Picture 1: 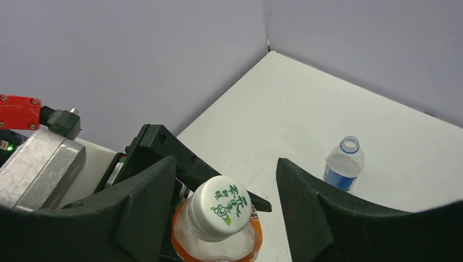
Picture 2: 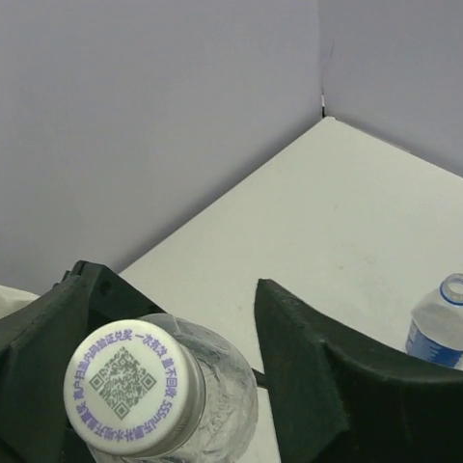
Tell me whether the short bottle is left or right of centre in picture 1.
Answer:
right
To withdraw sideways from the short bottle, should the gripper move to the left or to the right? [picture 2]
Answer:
left
